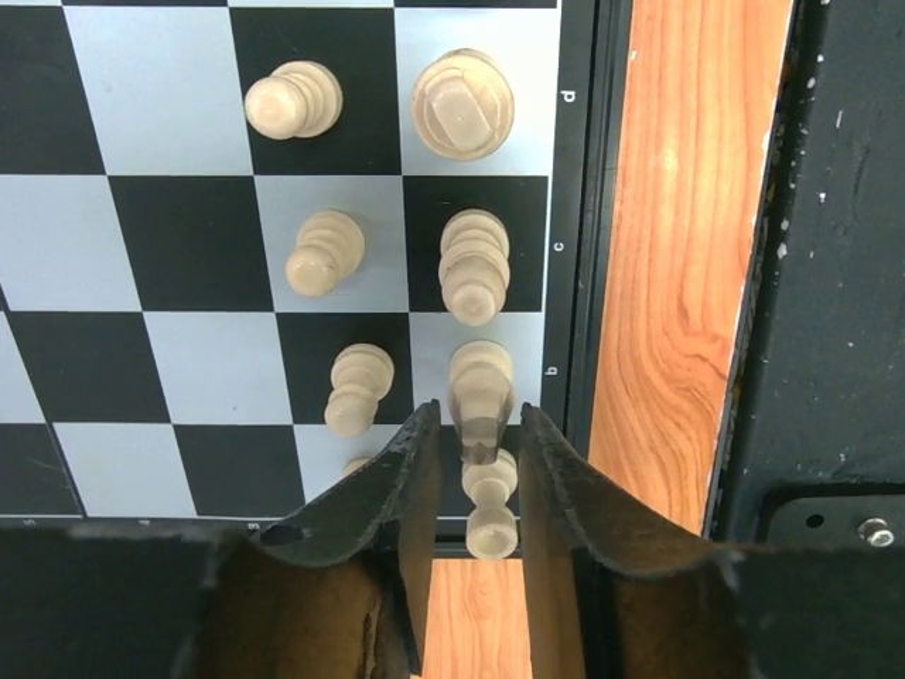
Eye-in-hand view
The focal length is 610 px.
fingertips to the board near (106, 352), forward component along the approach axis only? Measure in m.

About 0.022 metres.

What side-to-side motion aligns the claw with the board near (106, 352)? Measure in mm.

103 millimetres to the left.

